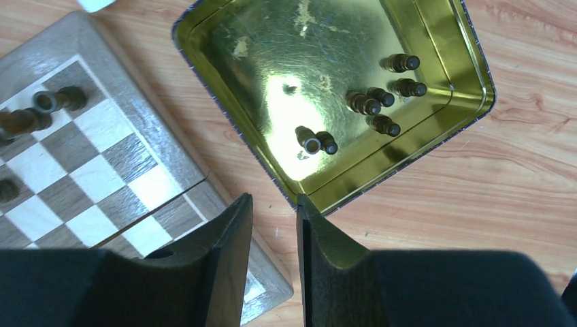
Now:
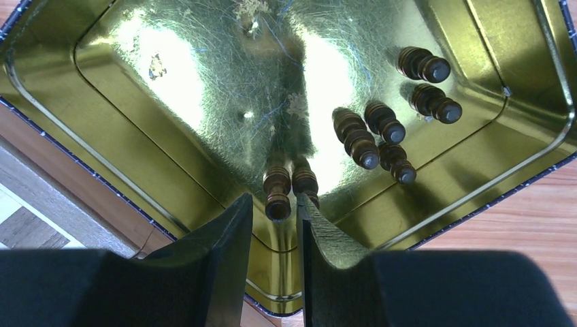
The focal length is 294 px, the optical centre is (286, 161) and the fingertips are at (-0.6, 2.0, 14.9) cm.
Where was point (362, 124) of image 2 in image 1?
[366, 96]
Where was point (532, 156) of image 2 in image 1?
[466, 117]
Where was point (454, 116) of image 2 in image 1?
[422, 91]
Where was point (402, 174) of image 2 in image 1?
[391, 129]
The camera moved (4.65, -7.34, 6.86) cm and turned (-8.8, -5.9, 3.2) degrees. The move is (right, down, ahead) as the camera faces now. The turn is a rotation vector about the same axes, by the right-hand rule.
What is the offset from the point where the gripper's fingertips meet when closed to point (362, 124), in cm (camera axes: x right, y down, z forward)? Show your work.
Same point in image 1: (366, 96)
Lens distortion: small
Corrected for the turn = (366, 96) rotated by (8.8, 5.9, -3.2) degrees = (399, 38)
Shift in y = 38 - 124 = -86 px
Pixels from centre = 38 - 161 = -123 px
Depth = (focal length * move down - pixels from centre * move ahead) / shift = (294 * (-7.34) - (-123) * 6.86) / (-86) = (-2157.96 - (-843.78)) / (-86) = -1314.18 / (-86) = 15.3 cm
Right of the camera = (x - centre x) * depth / focal length = (362 - 286) * 15.3 / 294 = 4.0 cm
Down from the camera = (y - centre y) * depth / focal length = (124 - 161) * 15.3 / 294 = -1.9 cm
Offset = (right, down, depth) - fingertips = (4.0, -1.9, 15.3) - (-0.6, 2.0, 14.9) = (4.6, -3.9, 0.4) cm
Between the fingers? no
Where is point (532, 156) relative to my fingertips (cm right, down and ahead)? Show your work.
Same point in image 1: (466, 117)
Lens distortion: small
Corrected for the turn = (466, 117) rotated by (8.8, 5.9, -3.2) degrees = (515, 52)
Shift in y = 52 - 156 = -104 px
Pixels from centre = 52 - 161 = -109 px
Depth = (focal length * move down - pixels from centre * move ahead) / shift = (294 * (-7.34) - (-109) * 6.86) / (-104) = (-2157.96 - (-747.74)) / (-104) = -1410.22 / (-104) = 13.6 cm
Right of the camera: about 11.6 cm
Down from the camera: about -0.3 cm
Offset = (right, down, depth) - fingertips = (11.6, -0.3, 13.6) - (-0.6, 2.0, 14.9) = (12.2, -2.3, -1.3) cm
Between the fingers? no
